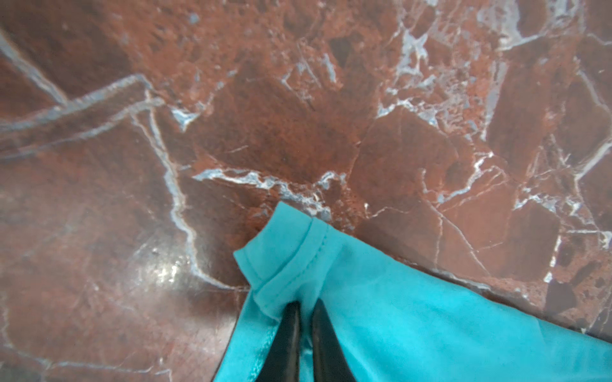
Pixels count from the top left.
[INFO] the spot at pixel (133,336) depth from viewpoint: 8.7 cm.
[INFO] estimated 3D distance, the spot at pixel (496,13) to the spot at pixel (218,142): 12.1 cm.
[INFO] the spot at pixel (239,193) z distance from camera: 8.3 cm.
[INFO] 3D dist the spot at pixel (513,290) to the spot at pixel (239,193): 15.9 cm.
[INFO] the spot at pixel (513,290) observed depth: 12.2 cm.
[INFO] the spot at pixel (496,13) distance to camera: 8.7 cm.
